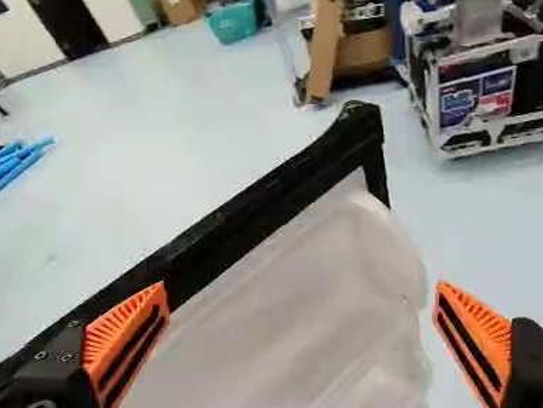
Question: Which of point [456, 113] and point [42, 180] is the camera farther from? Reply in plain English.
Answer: I'd go with point [42, 180].

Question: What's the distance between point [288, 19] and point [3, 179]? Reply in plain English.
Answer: Around 314 cm.

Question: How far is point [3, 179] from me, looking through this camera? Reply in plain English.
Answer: Around 278 cm.

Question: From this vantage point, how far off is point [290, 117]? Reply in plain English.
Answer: About 213 cm.

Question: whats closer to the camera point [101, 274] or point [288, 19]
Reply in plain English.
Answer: Point [101, 274] is closer to the camera.

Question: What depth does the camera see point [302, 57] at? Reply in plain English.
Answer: That's 289 cm.

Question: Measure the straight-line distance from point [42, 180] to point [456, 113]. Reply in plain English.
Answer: Close to 274 cm.

